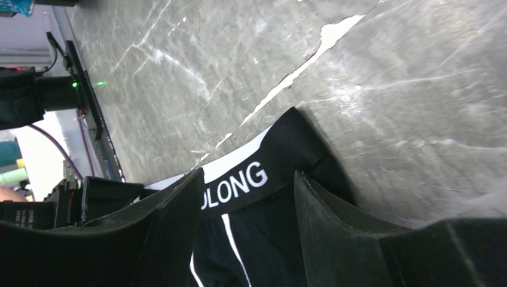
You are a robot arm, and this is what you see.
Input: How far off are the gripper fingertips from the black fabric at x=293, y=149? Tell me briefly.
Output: roughly 1.2 inches
